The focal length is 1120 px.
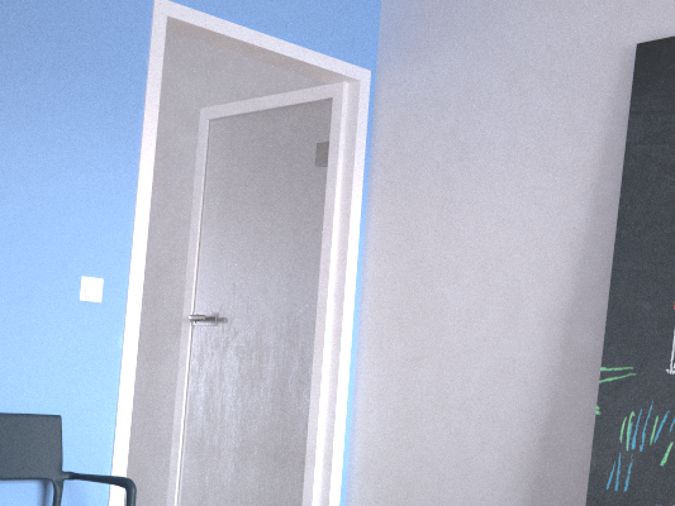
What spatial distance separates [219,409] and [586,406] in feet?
6.04

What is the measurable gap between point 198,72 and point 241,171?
879 millimetres

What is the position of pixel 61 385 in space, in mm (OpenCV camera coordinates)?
(-891, 430, 3662)

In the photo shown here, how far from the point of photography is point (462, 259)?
4158 mm

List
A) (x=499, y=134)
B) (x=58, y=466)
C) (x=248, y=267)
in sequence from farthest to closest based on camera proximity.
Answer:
(x=248, y=267) → (x=499, y=134) → (x=58, y=466)

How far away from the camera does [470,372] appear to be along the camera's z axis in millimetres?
4050

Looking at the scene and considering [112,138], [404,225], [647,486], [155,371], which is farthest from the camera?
[155,371]

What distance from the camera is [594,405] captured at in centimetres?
363

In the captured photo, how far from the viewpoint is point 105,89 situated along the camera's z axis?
382cm

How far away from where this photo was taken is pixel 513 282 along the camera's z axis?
396 cm

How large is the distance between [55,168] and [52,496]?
1056 mm

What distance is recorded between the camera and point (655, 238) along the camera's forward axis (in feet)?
11.3

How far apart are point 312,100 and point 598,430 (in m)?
2.00

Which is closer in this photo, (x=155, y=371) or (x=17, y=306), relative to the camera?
(x=17, y=306)

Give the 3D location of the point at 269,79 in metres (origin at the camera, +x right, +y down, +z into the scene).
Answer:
(-0.31, -0.80, 5.22)

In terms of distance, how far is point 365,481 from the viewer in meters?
4.38

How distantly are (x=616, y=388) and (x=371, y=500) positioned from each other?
4.27 feet

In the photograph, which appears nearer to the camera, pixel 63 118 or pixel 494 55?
pixel 63 118

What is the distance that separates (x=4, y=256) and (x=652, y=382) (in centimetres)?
203

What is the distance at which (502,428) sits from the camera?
390 centimetres

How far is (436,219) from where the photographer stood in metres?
4.29

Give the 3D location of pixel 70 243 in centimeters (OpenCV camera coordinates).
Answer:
(-87, -3, 371)

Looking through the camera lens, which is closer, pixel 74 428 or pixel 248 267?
pixel 74 428
